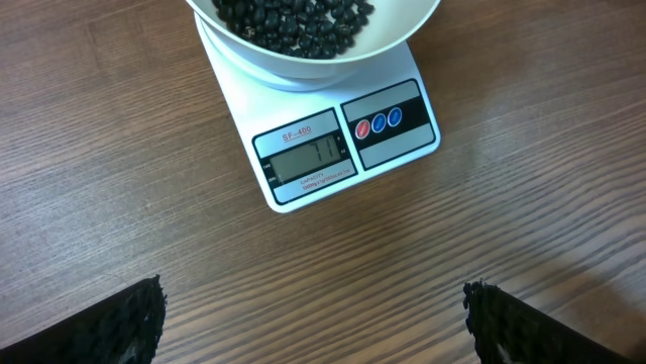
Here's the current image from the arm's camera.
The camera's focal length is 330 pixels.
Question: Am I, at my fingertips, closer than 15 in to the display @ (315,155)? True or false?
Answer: true

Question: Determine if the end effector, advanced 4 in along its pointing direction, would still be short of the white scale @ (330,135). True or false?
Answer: true

